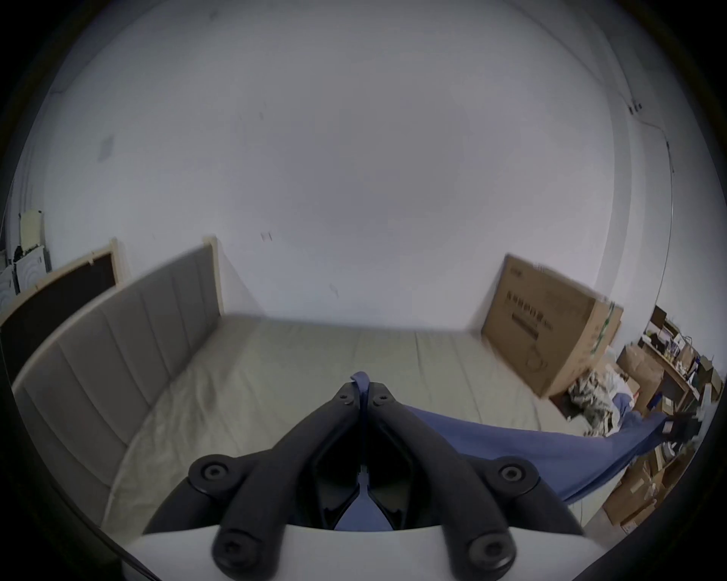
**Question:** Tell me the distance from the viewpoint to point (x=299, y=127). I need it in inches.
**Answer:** 27.1 in

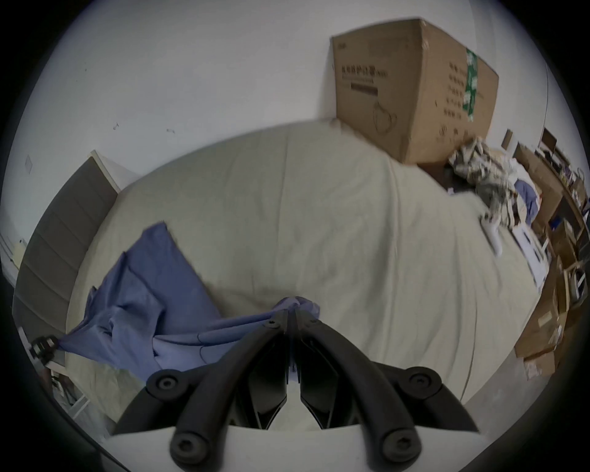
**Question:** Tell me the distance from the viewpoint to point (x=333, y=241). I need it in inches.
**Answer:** 12.3 in

